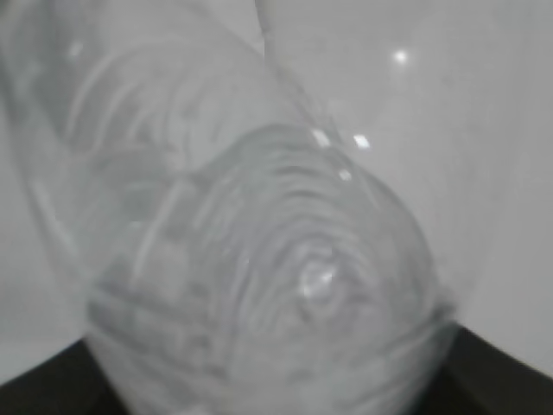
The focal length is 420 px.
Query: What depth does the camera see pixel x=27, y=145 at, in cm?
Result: Roughly 29.7cm.
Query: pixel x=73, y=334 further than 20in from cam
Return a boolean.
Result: false
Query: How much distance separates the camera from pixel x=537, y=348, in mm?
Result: It's roughly 339mm from the lens.
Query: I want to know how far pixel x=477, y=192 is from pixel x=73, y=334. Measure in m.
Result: I'd say 0.323m.
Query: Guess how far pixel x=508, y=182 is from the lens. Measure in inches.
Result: The depth is 14.1in.
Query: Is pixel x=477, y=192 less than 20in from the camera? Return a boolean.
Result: true
